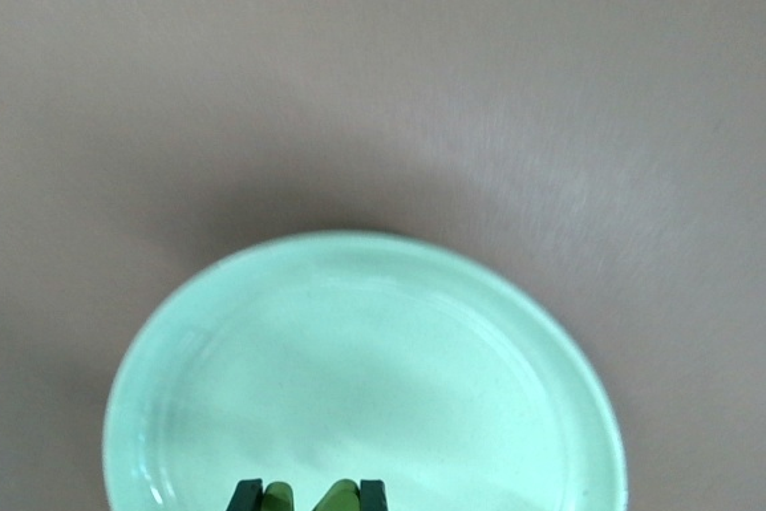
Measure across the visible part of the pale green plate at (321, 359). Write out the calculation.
True size ≈ 18.4 cm
Edge pixels: (113, 389), (616, 428)
Size in the image = √((616 − 113)² + (428 − 389)²) = 505 px
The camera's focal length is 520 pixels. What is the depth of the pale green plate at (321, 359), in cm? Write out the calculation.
Depth = focal length × true size / size in the image = 520 × 18.4 / 505 = 18.9 cm
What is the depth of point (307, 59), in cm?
18.4
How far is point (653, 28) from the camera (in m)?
0.165
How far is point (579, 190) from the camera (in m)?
0.180
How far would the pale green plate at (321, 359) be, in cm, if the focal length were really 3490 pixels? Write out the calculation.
Depth = focal length × true size / size in the image = 3490 × 18.4 / 505 = 127.2 cm
